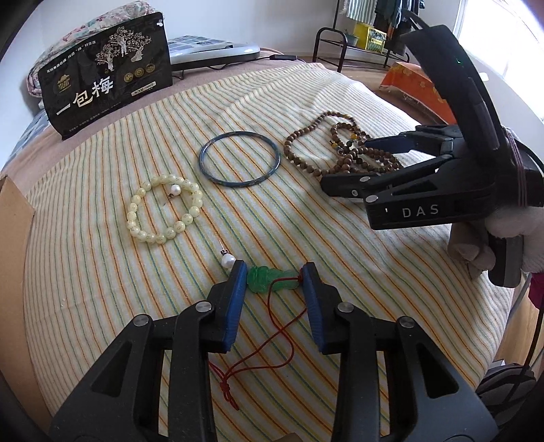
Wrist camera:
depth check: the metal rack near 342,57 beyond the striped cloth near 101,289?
Yes.
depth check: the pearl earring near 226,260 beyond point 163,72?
No.
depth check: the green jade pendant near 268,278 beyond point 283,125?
No.
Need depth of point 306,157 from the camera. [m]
0.181 metres.
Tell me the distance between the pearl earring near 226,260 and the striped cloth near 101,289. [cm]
9.3 centimetres.
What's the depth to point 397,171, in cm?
11.5 centimetres.
